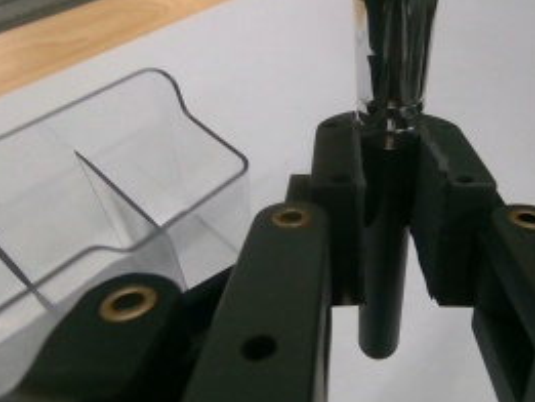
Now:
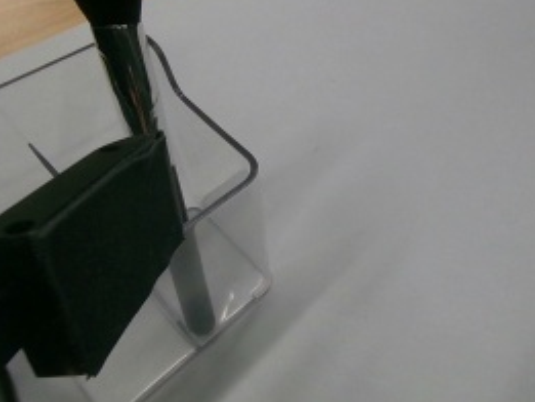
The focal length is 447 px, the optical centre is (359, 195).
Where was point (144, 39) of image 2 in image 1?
[162, 74]
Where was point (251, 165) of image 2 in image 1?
[243, 162]
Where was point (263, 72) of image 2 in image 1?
[240, 102]
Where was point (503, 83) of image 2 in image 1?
[441, 108]
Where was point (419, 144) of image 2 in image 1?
hidden
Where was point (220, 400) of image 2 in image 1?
hidden
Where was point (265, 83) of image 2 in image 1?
[242, 110]
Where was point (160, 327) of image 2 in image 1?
hidden
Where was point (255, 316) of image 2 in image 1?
hidden
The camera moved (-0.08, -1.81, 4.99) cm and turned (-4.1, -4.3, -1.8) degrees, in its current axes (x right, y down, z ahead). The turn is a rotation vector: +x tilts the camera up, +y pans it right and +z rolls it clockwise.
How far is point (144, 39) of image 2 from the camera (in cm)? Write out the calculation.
In image 1: (162, 74)
Lens distortion: small
Without the rotation = (162, 74) rotated by (4.1, 4.3, 1.8) degrees = (201, 37)
Shift in x = 201 − 144 = 57 px
Pixels from centre = 201 − 359 = -158 px
Depth = (focal length × move right − pixels from centre × move ahead) / shift = (447 × (-0.08) − (-158) × 4.99) / 57 = (-35.76 − (-788.42)) / 57 = 752.66 / 57 = 13.2 cm
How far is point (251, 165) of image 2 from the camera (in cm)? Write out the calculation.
In image 1: (243, 162)
Lens distortion: small
Without the rotation = (243, 162) rotated by (4.1, 4.3, 1.8) degrees = (279, 127)
Shift in y = 127 − 165 = -38 px
Pixels from centre = 127 − 195 = -68 px
Depth = (focal length × move down − pixels from centre × move ahead) / shift = (447 × (-1.81) − (-68) × 4.99) / (-38) = (-809.07 − (-339.32)) / (-38) = -469.75 / (-38) = 12.4 cm
